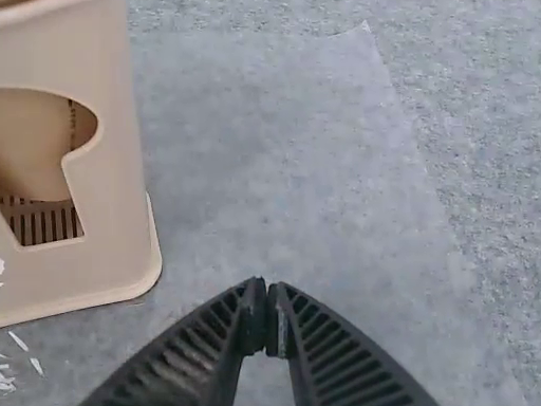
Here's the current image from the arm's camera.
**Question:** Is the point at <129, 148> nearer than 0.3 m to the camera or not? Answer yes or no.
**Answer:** yes

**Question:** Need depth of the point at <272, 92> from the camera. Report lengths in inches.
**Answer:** It's roughly 13.2 in from the lens.

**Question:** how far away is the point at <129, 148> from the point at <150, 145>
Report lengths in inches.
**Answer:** Roughly 5.5 in in a straight line.

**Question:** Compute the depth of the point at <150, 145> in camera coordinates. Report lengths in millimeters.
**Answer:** Roughly 294 mm from the viewpoint.

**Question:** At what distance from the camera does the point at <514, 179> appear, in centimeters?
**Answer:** 31.8 cm, roughly.

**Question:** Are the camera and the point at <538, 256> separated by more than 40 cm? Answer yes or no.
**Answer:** no

